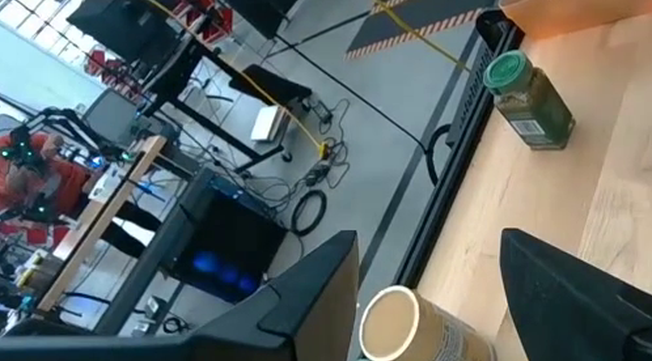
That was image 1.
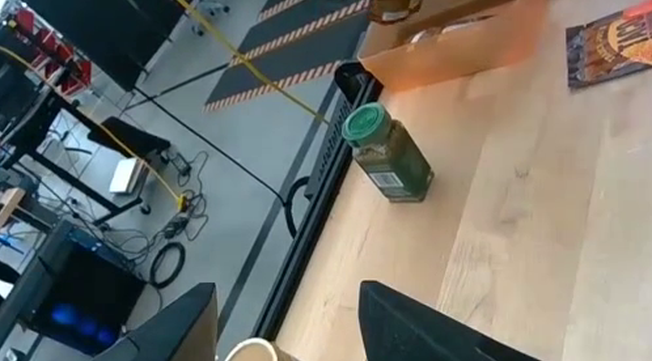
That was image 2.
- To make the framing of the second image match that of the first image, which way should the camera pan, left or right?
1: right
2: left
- 2
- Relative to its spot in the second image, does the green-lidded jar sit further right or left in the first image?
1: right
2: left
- 1
